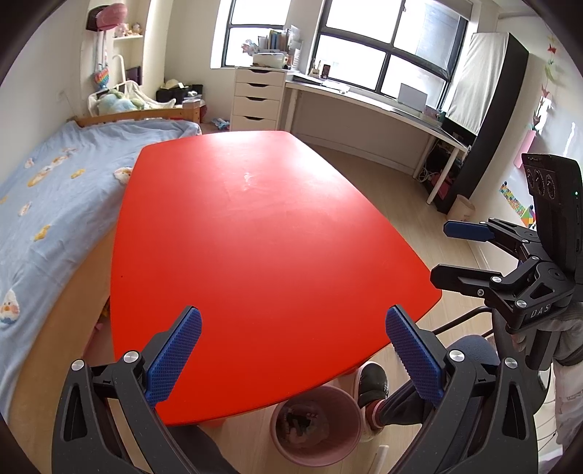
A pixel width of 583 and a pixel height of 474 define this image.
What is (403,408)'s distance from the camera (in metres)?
0.326

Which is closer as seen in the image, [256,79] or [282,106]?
[256,79]

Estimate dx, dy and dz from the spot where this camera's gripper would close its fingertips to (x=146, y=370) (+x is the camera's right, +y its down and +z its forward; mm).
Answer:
(-54, 11, -71)

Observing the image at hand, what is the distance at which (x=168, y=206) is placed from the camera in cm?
36.3

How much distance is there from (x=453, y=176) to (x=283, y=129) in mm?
1381

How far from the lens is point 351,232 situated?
15.75 inches

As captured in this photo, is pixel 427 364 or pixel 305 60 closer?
pixel 427 364

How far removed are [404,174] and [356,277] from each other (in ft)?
6.633

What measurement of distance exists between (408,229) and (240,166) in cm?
115.9

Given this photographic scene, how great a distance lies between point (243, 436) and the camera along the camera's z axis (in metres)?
0.454

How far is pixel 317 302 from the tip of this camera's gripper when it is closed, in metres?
0.164

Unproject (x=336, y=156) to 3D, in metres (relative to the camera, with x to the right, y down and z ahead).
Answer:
(0.364, -0.783, 1.823)

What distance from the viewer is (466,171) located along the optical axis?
1.267m

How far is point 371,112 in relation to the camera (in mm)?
1627

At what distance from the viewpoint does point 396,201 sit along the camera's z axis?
4.924 feet

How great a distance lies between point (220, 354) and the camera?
0.217m

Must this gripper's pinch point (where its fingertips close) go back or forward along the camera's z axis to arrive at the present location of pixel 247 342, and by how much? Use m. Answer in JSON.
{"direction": "forward", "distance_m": 0.102}

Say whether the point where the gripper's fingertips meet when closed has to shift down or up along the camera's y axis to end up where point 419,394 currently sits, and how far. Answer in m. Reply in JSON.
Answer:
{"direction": "down", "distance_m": 0.025}

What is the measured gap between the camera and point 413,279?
345mm

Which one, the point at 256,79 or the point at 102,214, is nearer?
the point at 102,214

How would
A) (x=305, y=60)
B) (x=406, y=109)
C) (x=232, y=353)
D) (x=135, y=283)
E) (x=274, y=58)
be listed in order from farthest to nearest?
(x=406, y=109) → (x=305, y=60) → (x=274, y=58) → (x=135, y=283) → (x=232, y=353)

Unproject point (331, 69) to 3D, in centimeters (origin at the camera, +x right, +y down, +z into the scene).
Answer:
(34.2, -162.2, 156.4)

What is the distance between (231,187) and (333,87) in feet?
4.520

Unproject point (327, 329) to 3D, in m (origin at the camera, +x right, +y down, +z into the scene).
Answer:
(0.040, 0.102, 0.262)

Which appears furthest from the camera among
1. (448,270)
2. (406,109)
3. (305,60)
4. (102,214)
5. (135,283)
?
(406,109)

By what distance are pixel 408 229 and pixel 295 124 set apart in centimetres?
135.2

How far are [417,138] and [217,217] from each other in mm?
2069
